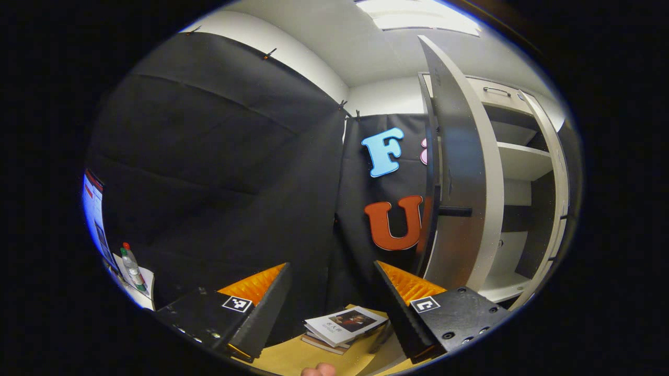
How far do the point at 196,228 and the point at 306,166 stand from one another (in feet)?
1.883

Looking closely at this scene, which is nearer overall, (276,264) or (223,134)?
(223,134)

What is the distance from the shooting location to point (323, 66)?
1.526 meters

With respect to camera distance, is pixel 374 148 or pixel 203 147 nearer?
pixel 203 147

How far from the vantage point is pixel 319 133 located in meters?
0.876

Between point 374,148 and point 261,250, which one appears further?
point 374,148

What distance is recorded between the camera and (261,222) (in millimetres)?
613

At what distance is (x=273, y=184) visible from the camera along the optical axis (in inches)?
25.83

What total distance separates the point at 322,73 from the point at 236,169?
181.2 cm

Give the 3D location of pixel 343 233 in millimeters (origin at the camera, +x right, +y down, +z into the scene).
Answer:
(54, 284, 929)

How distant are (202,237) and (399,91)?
2278 mm

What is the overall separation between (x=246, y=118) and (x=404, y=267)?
1.099 metres

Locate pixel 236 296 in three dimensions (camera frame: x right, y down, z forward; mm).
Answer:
(-61, 76, 70)

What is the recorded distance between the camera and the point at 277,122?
64.1 cm

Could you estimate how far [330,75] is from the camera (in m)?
1.647

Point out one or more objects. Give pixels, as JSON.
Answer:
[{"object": "spray bottle", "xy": [134, 266]}]

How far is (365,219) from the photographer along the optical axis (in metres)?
0.925

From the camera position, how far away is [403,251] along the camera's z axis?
2.610ft
